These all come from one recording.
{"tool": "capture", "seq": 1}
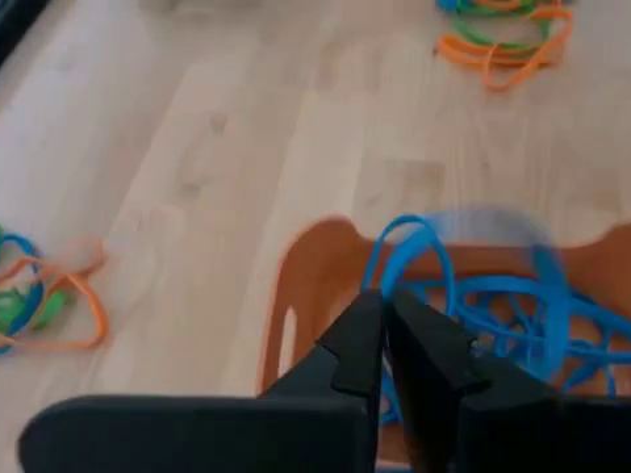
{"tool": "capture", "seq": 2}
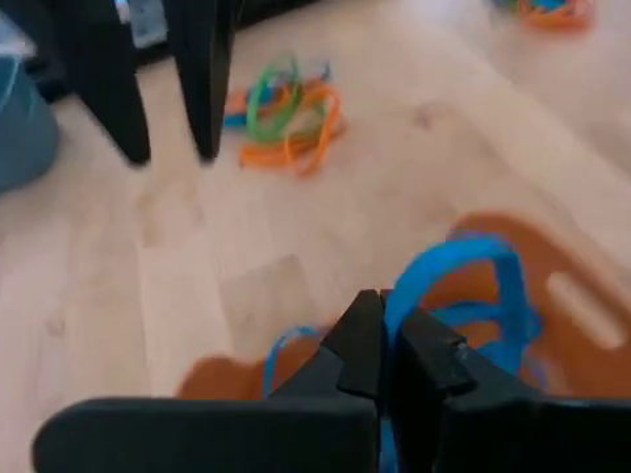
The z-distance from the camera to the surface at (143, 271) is 0.269 metres.
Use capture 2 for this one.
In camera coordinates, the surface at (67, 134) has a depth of 0.383 metres.
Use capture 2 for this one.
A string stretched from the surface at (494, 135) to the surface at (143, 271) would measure 0.237 metres.
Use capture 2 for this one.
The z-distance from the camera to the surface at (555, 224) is 0.219 metres.
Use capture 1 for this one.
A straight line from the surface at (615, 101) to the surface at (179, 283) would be 0.272 metres long.
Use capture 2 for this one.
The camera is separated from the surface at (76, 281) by 0.277 metres.
